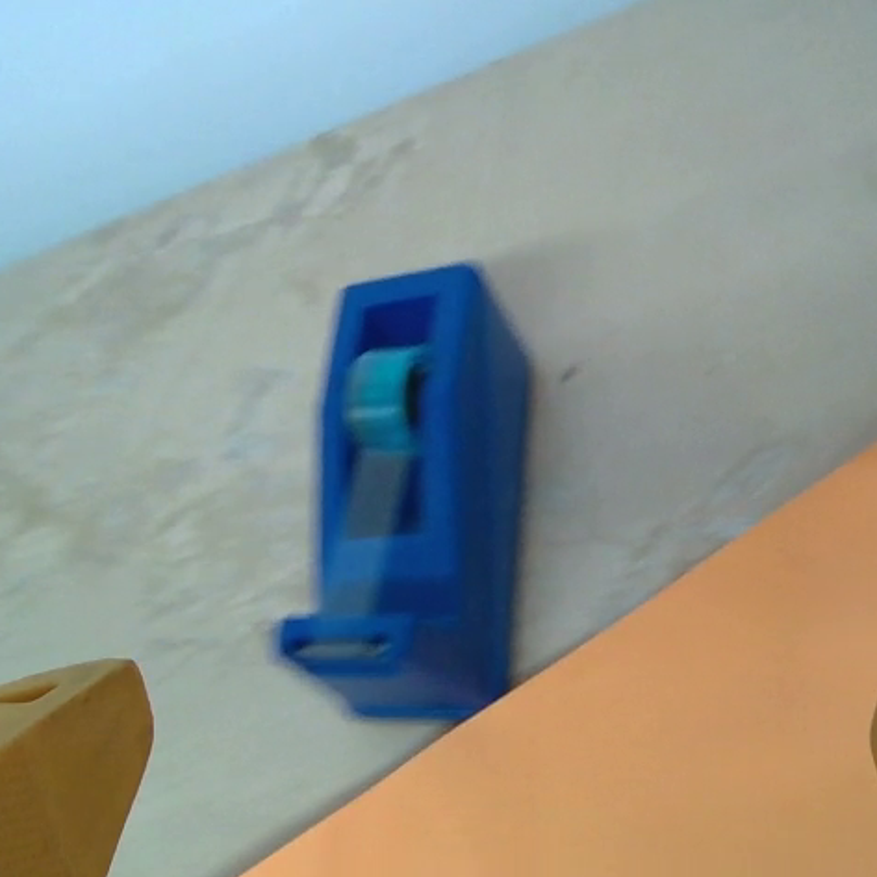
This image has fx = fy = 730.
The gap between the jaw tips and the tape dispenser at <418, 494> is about 14.9 cm.
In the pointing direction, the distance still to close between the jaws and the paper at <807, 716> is 8.9 cm.
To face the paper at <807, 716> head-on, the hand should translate 8.9 cm right and 10.2 cm down.
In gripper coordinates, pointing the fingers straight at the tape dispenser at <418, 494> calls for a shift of 3.1 cm left and 5.3 cm down.
